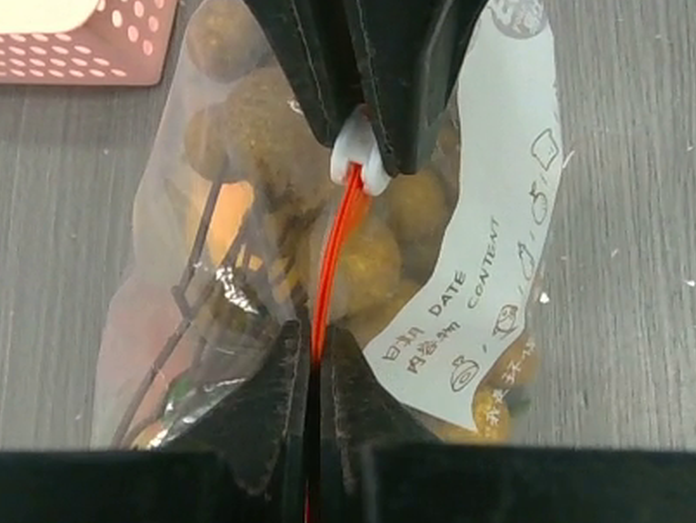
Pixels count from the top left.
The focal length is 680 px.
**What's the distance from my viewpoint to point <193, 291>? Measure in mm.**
About 161mm.

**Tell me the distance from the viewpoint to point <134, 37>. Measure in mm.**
About 363mm.

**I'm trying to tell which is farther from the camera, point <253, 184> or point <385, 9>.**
Point <253, 184>.

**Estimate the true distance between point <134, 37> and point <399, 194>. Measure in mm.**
About 269mm.

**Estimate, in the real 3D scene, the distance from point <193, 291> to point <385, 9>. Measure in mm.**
About 96mm.

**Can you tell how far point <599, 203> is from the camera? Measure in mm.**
About 314mm.

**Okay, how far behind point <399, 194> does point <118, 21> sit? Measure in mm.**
About 196mm.

